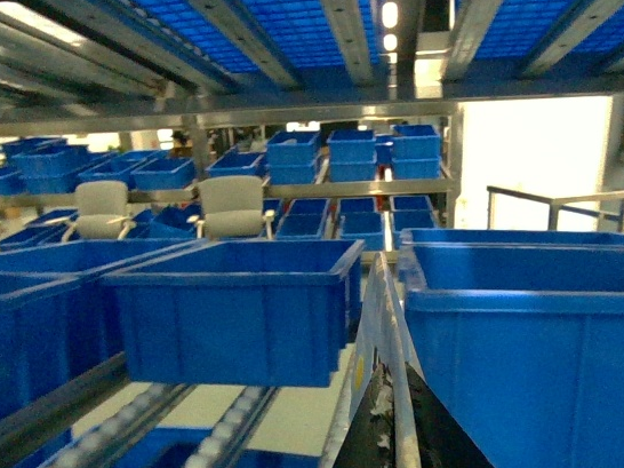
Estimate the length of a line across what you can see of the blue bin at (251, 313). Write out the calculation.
Real span ≈ 33.7 cm
Edge pixels: (120, 313), (350, 313)
Span in pixels = 350 − 120 = 230 px
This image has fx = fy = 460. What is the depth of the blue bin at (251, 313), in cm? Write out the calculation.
Distance from the camera = focal length × real span / span in pixels = 460 × 33.7 / 230 = 67.4 cm
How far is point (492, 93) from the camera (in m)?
0.867
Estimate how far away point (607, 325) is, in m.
0.363
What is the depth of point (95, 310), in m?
0.705
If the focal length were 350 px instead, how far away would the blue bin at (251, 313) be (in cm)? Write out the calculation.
Distance from the camera = focal length × real span / span in pixels = 350 × 33.7 / 230 = 51.3 cm
